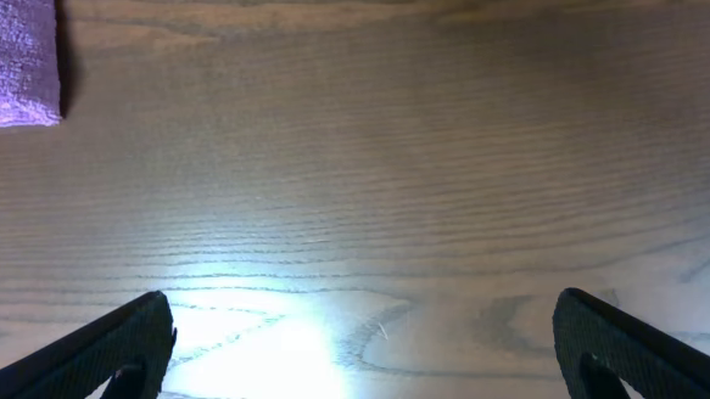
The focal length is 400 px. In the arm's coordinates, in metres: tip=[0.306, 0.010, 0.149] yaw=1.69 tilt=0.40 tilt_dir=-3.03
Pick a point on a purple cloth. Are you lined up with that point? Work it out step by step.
Purple cloth: at (14, 76)
Going straight down, the gripper lands at: (355, 224)
Offset right in the image ≈ -0.192 m
Offset up in the image ≈ 0.087 m
Image right, in the arm's axes = (cos(yaw), sin(yaw)) = (cos(1.69), sin(1.69)) = (-0.119, 0.993)
Image up, in the arm's axes = (-sin(yaw), cos(yaw)) = (-0.993, -0.119)
Move = offset right * image right + offset up * image up = -0.192 * (-0.119, 0.993) + 0.087 * (-0.993, -0.119) = (-0.064, -0.201) m
New position = tip + move = (0.306, 0.010) + (-0.064, -0.201) = (0.242, -0.191) m
Distance to move = sqrt((-0.064)^2 + (-0.201)^2) = 0.211 m
Lined up (within 0.02 m)? 0.211 >= 0.02, so no
